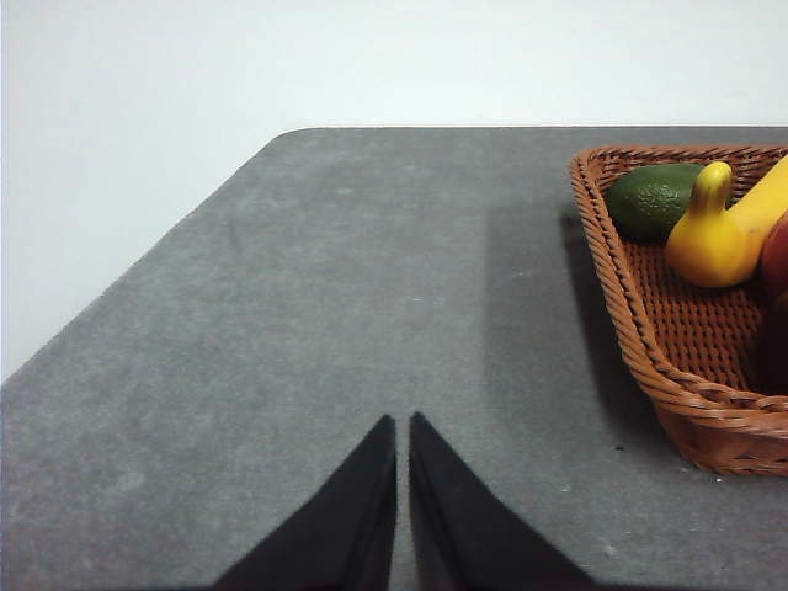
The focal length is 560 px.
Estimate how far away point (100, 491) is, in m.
0.257
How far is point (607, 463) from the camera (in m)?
0.259
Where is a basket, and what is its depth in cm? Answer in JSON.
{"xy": [640, 331], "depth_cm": 24.0}
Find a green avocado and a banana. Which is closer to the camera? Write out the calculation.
Green avocado: pixel (654, 198), depth ≈ 38.2 cm
Banana: pixel (722, 235), depth ≈ 30.4 cm
Comparison: 30.4 < 38.2
Closer to the camera: banana
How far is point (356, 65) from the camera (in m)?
0.690
